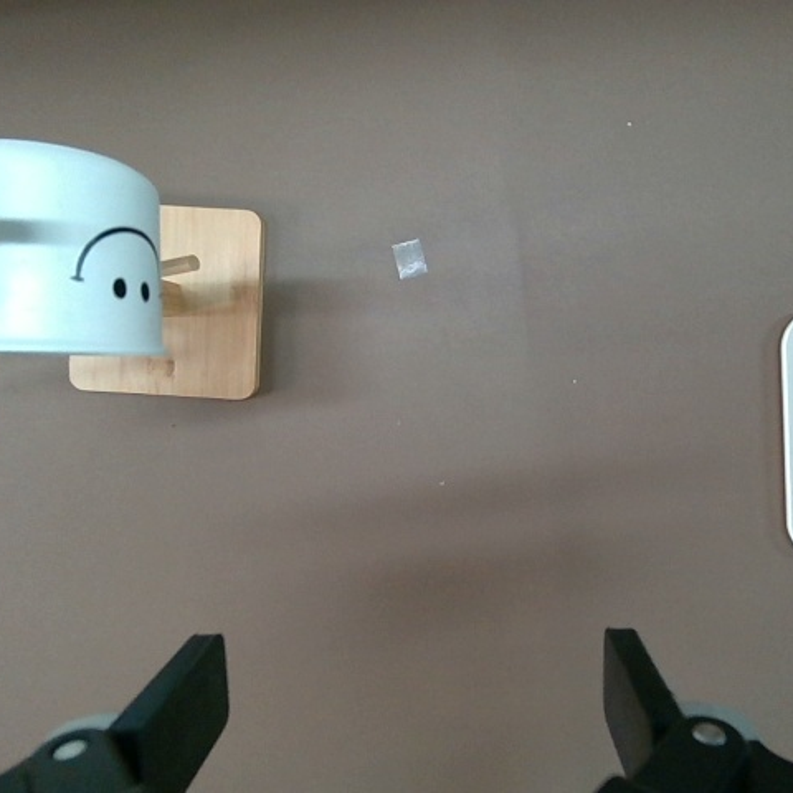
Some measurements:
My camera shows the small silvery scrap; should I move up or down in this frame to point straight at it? up
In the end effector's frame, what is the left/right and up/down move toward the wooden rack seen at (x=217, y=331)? left: 7.8 inches / up: 3.6 inches
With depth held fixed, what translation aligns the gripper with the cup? left: 6.5 inches / up: 4.7 inches
